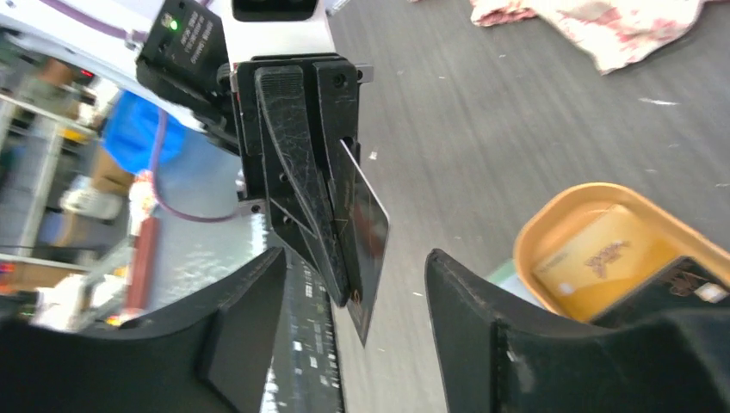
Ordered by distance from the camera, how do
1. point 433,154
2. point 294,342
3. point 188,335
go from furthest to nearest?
point 294,342 > point 433,154 > point 188,335

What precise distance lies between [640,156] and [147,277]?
0.82 metres

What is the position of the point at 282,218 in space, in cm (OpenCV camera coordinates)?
(-4.7, 0.5, 22.5)

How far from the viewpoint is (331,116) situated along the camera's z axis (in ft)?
0.64

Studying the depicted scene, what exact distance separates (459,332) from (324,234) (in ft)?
0.33

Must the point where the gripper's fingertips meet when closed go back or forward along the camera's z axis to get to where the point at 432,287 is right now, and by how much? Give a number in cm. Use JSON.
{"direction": "back", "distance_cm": 1.9}

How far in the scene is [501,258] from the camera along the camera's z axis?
1.137 ft

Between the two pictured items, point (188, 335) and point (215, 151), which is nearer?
point (188, 335)

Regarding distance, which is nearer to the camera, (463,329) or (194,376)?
(194,376)

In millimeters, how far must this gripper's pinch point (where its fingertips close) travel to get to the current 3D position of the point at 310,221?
48

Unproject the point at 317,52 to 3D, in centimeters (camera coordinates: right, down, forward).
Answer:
(-2.3, -8.5, 19.9)

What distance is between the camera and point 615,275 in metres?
0.28

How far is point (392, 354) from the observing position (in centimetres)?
38.6

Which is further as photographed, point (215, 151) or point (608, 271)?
point (215, 151)

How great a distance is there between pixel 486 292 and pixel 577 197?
241 millimetres

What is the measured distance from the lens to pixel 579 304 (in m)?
0.29

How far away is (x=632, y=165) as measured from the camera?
303 mm

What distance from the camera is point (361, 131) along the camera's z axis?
0.52 m

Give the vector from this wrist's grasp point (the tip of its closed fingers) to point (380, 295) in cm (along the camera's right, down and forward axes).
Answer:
(2.6, 7.6, 26.6)

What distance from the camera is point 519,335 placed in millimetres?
62

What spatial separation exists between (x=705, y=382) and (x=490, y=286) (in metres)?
0.07

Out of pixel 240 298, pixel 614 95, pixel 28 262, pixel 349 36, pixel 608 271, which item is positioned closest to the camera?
pixel 240 298

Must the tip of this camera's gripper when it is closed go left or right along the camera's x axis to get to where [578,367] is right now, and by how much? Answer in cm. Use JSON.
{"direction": "right", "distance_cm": 3.1}

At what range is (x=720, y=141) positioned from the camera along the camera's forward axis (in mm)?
273

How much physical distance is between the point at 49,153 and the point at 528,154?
439.5 centimetres

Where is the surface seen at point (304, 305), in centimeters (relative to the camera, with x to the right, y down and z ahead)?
(-7.3, 12.1, 48.2)
